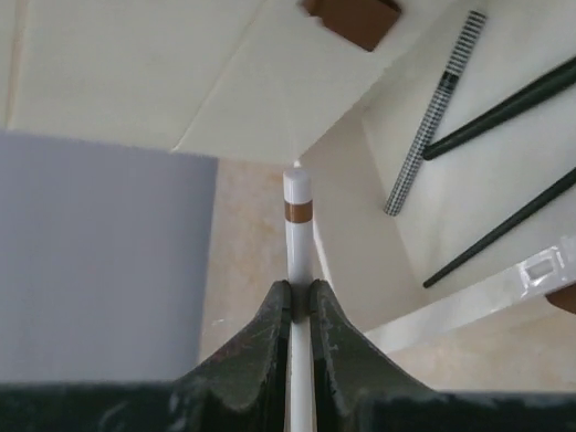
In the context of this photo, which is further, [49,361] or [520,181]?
[49,361]

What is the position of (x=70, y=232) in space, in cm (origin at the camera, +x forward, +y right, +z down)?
(57.0, -25.2, 2.0)

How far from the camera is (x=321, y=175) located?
30.1cm

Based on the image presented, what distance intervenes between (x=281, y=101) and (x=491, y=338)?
17.5 cm

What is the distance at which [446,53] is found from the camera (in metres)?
0.281

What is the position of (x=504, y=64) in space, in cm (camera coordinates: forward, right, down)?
(25.1, 11.7, -8.2)

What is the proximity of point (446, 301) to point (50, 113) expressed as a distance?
190mm

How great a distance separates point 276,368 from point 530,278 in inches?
4.82

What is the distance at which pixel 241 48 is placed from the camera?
0.202 metres

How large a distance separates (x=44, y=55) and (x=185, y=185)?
451 mm

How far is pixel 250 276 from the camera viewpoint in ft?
1.661

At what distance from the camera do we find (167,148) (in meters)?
0.262

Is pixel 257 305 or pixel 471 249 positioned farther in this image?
pixel 257 305

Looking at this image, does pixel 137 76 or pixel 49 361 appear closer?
pixel 137 76

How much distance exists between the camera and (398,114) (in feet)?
1.038

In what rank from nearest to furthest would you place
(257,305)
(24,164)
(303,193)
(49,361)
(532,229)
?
(303,193), (532,229), (257,305), (24,164), (49,361)

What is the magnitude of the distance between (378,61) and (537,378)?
0.591 feet

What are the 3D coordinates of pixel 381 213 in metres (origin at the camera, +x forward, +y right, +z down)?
(0.313, 0.062, -0.001)

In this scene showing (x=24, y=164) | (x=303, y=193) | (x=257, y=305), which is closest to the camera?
(x=303, y=193)

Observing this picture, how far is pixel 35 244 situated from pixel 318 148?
395mm

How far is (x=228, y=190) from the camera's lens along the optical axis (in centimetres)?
56.0

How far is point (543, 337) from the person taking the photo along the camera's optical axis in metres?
0.235

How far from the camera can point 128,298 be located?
24.44 inches
